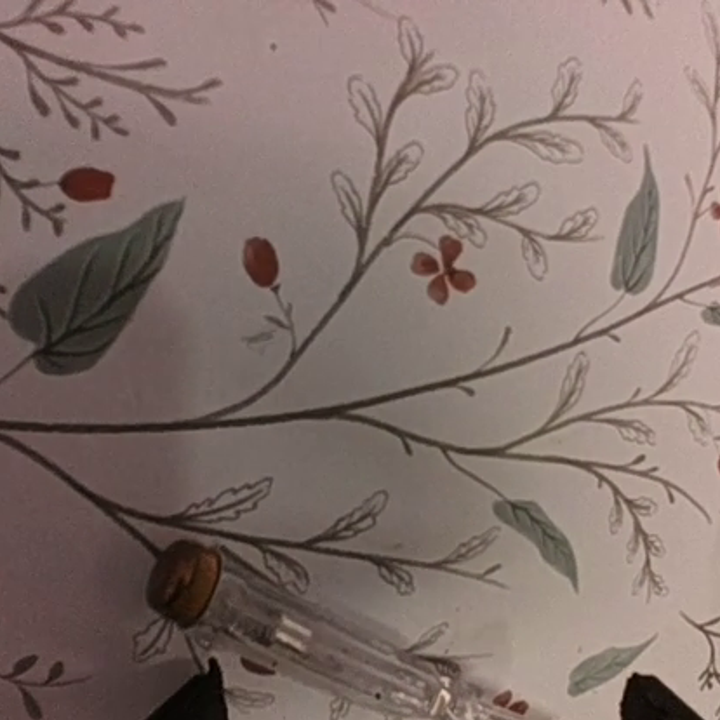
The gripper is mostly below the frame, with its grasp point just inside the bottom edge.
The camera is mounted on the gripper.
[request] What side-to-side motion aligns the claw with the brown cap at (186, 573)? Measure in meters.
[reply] 0.039 m left
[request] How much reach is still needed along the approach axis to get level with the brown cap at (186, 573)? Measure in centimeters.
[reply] 0.7 cm
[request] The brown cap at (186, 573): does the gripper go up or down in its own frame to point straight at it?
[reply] up
